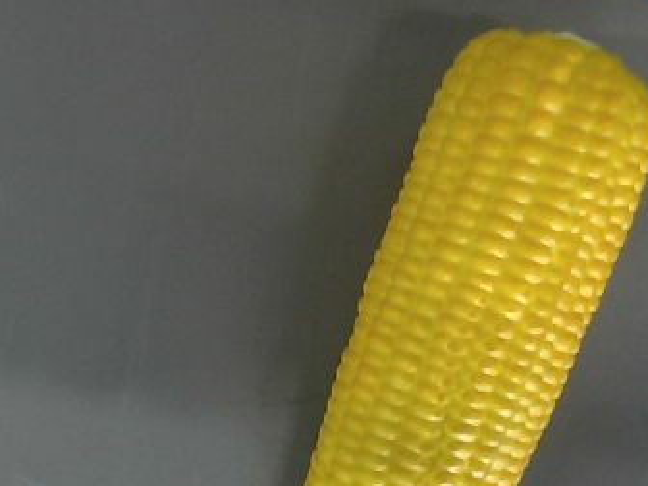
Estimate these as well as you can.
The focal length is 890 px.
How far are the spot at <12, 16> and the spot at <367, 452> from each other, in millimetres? 141 mm
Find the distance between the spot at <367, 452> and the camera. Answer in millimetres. 195 mm
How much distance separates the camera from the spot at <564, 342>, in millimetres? 195 mm
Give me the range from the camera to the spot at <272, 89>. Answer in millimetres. 230 mm
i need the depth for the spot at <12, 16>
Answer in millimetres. 227 mm
